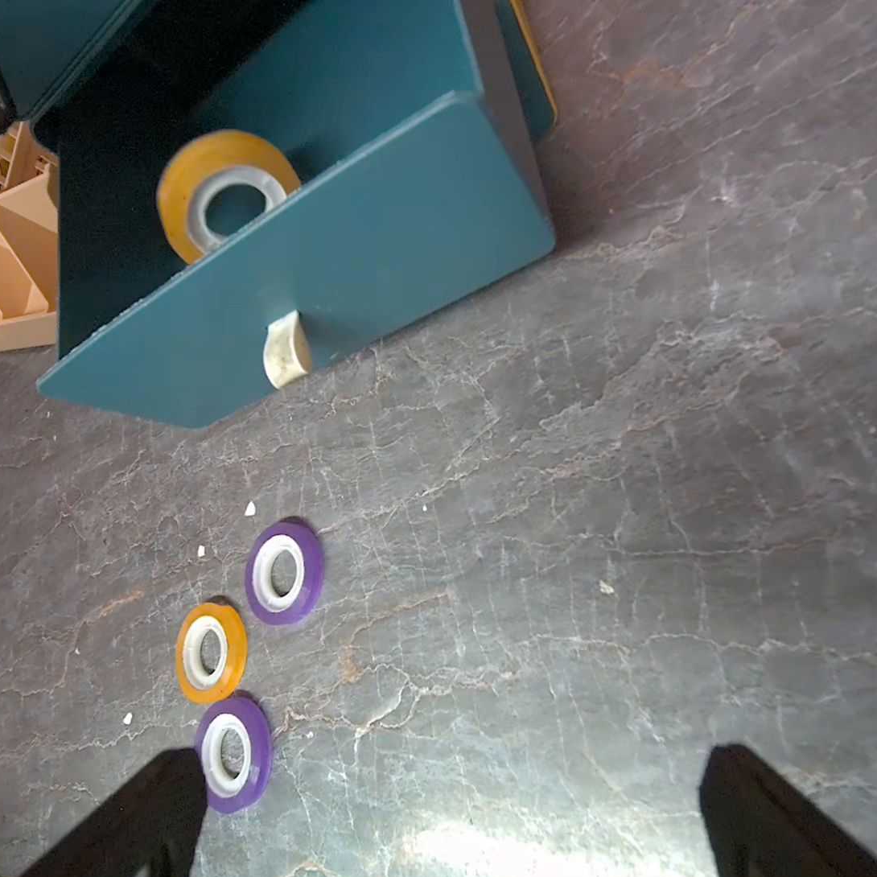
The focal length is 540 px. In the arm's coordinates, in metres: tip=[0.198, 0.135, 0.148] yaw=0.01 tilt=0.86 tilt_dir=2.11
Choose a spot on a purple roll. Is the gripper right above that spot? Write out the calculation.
Purple roll: at (290, 537)
Spot straight below the gripper: (627, 693)
Offset right in the picture ≈ -0.177 m
Offset up in the picture ≈ 0.067 m
Picture right, in the arm's axes = (cos(yaw), sin(yaw)) = (cos(0.01), sin(0.01)) = (1.000, 0.010)
Picture up, in the arm's axes = (-sin(yaw), cos(yaw)) = (-0.010, 1.000)
Move = offset right × picture right + offset up × picture up = -0.177 × (1.000, 0.010) + 0.067 × (-0.010, 1.000) = (-0.178, 0.065) m
Target = tip + move = (0.198, 0.135) + (-0.178, 0.065) = (0.020, 0.200) m
Length of the move = √((-0.178)² + 0.065²) = 0.189 m
Lined up (within 0.02 m)? 0.189 ≥ 0.02, so no
